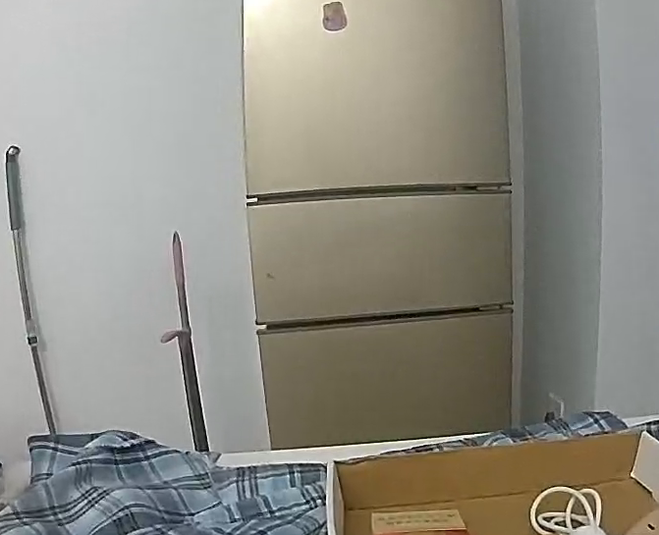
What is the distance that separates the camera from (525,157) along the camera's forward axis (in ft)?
5.517

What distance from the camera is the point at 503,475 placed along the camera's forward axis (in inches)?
15.63

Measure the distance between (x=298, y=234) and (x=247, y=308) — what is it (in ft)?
1.858

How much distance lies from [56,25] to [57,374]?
101.5 cm

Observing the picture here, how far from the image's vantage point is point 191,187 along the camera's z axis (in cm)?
162.2

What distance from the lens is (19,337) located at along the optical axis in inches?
63.48

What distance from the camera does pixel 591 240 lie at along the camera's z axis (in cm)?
134.1

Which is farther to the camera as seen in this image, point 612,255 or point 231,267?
point 231,267

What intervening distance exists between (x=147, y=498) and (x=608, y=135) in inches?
49.18

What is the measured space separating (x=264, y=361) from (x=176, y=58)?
0.923 m

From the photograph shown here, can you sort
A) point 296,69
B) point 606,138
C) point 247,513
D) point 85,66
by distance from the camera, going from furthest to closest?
1. point 85,66
2. point 606,138
3. point 296,69
4. point 247,513

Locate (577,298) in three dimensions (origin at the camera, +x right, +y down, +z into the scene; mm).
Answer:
(618, 67, 1422)

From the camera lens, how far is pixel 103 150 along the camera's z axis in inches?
62.61

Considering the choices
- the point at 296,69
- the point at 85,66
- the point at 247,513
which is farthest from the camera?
the point at 85,66

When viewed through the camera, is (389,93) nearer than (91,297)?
Yes

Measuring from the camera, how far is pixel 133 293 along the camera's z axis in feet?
5.368

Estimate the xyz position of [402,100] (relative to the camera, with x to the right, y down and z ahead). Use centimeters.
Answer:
(13.3, -32.8, 114.5)

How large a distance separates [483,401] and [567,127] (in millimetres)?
737

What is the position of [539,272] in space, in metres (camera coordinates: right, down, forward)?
(0.592, 0.004, 1.644)

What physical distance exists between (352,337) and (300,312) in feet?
0.373

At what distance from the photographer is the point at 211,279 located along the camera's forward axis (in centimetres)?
165.2

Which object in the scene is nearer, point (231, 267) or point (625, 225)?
point (625, 225)

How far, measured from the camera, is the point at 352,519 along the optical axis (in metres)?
0.381
